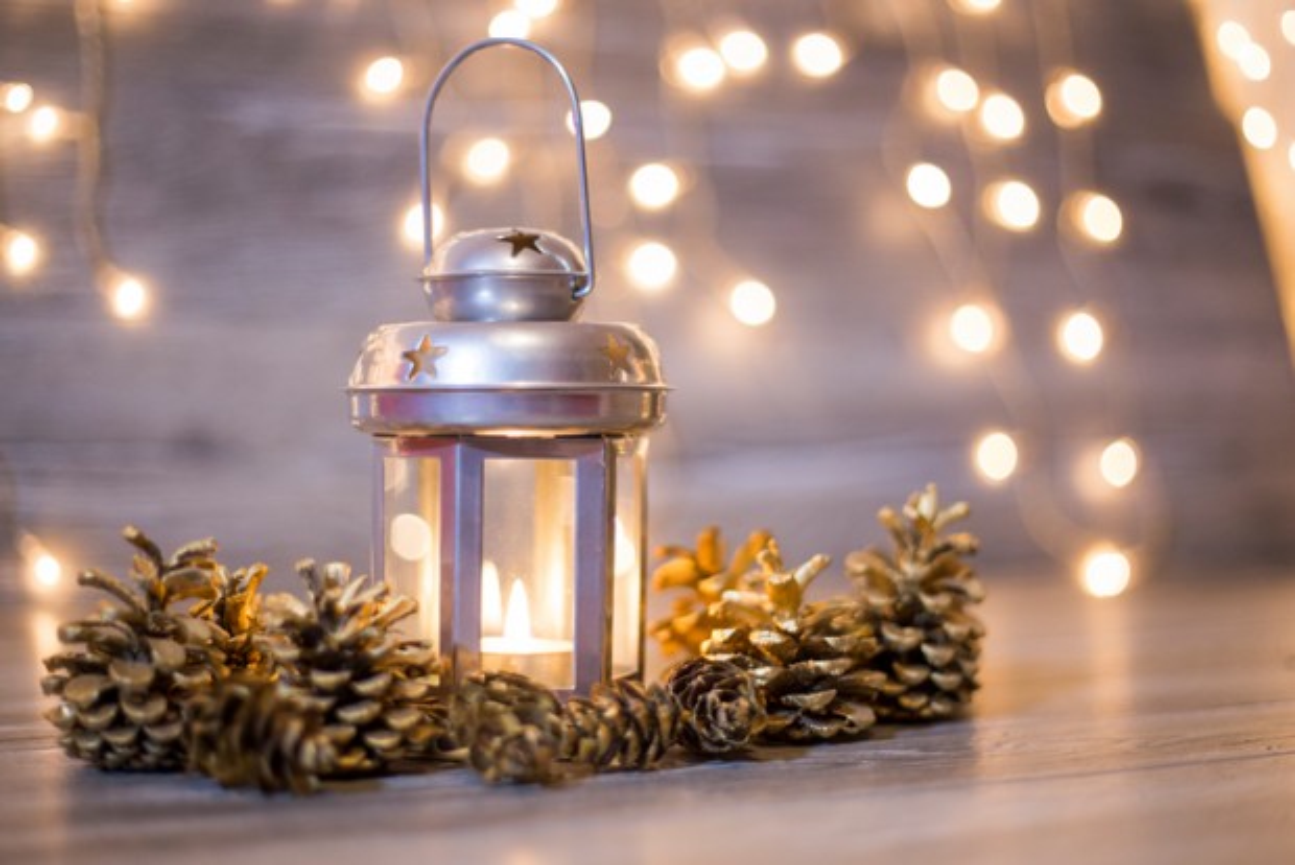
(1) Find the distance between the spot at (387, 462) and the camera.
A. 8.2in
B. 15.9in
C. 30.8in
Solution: C
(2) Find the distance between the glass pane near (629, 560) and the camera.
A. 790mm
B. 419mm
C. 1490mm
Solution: A
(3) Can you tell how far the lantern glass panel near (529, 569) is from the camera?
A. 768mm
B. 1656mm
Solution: A
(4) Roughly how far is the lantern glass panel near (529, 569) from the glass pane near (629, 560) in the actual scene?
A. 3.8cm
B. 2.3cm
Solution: A
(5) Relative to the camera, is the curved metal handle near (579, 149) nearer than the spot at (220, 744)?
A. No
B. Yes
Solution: A
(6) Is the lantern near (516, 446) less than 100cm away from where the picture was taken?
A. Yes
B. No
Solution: A
